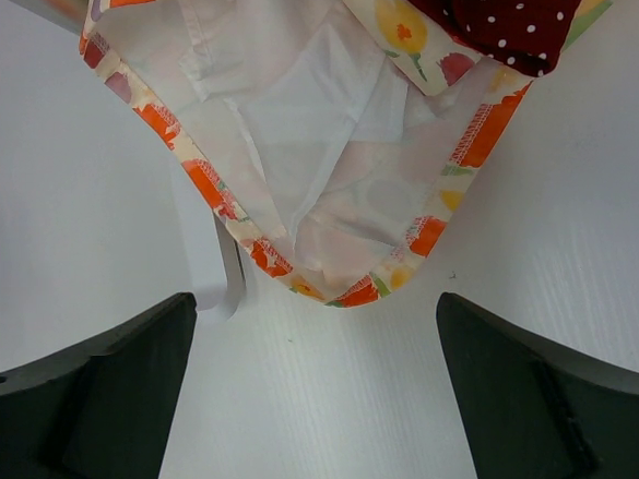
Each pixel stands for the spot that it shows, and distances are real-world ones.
### How much distance lies between the point at (582, 368) and the point at (150, 47), point to point?
About 10.2 inches

### Distance of the point at (470, 222) from the lens?
About 10.4 inches

### Give the depth of the point at (582, 368) relative to the camera.
About 3.2 inches

